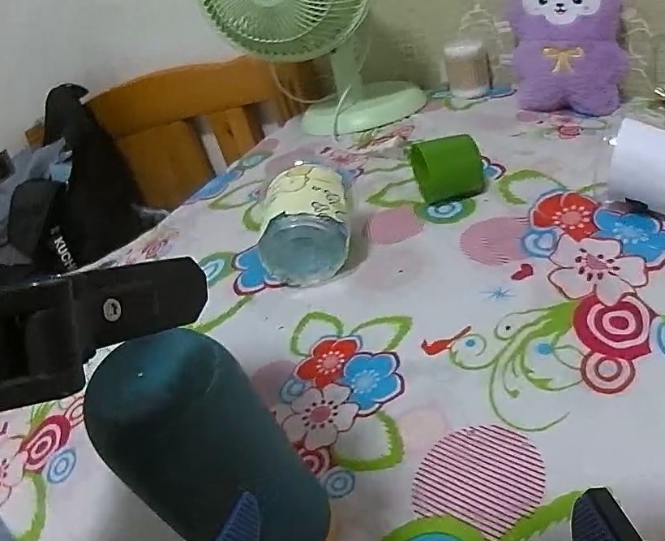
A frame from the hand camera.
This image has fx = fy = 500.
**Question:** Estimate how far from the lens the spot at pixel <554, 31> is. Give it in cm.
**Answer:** Roughly 47.9 cm from the viewpoint.

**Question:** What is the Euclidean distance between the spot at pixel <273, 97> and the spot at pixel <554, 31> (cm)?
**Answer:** 46.1 cm

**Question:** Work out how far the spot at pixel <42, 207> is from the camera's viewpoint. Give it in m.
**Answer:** The camera is 0.924 m from the spot at pixel <42, 207>.

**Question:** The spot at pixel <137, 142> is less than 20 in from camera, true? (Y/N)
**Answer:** N

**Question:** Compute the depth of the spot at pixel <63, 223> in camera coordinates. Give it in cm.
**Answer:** That's 94.8 cm.

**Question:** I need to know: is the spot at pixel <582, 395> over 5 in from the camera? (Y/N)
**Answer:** Y

